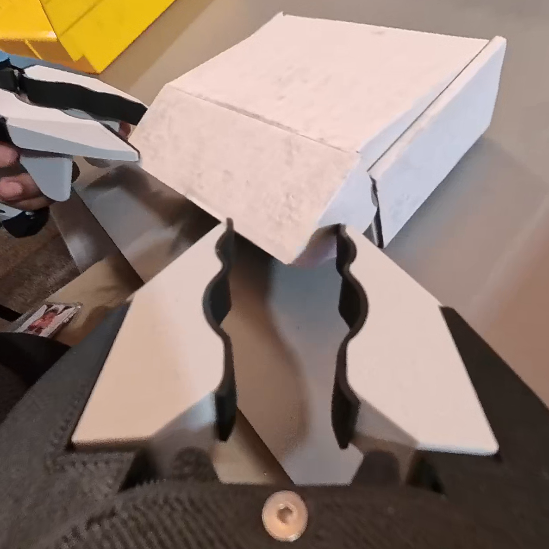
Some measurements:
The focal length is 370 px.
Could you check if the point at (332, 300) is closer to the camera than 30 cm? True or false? True.
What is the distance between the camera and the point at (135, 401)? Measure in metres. Roughly 0.071 m.
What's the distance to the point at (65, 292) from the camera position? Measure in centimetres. Roughly 40.5 cm.
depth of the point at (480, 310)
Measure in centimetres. Roughly 17.0 cm.
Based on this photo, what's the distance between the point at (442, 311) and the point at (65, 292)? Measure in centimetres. Roughly 41.0 cm.
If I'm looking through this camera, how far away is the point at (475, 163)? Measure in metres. Roughly 0.209 m.
